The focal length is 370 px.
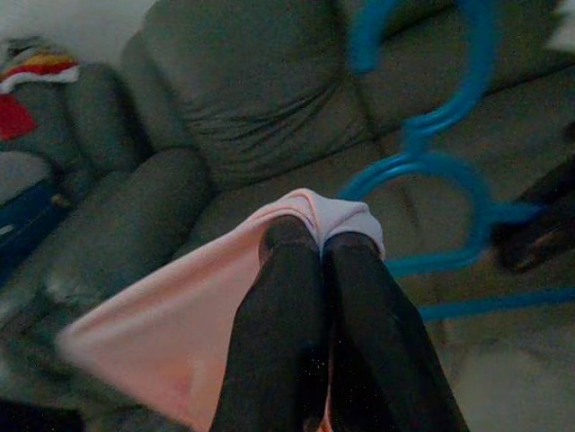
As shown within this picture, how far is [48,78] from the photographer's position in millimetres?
1111

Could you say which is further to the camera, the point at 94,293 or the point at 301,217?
the point at 94,293

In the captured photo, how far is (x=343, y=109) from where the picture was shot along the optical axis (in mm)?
1003

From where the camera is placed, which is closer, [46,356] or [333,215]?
[333,215]

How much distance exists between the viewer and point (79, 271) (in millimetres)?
747

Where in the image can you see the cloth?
(207, 306)

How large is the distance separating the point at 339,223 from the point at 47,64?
1.37m

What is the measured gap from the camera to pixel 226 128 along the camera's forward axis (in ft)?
3.32

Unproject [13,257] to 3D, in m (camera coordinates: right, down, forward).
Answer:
(-0.712, 0.112, 0.927)

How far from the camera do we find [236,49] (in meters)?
0.96

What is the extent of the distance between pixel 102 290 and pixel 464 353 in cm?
83.0

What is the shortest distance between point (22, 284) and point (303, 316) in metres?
0.97

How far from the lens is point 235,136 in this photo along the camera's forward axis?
1.01 meters

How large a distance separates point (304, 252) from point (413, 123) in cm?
13.5

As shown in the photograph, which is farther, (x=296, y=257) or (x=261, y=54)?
(x=261, y=54)

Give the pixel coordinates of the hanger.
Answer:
(430,162)

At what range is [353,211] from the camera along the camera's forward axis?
96 mm

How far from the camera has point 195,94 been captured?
39.73 inches

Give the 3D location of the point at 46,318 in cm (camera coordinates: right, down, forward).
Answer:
(-56.1, 24.0, 82.7)
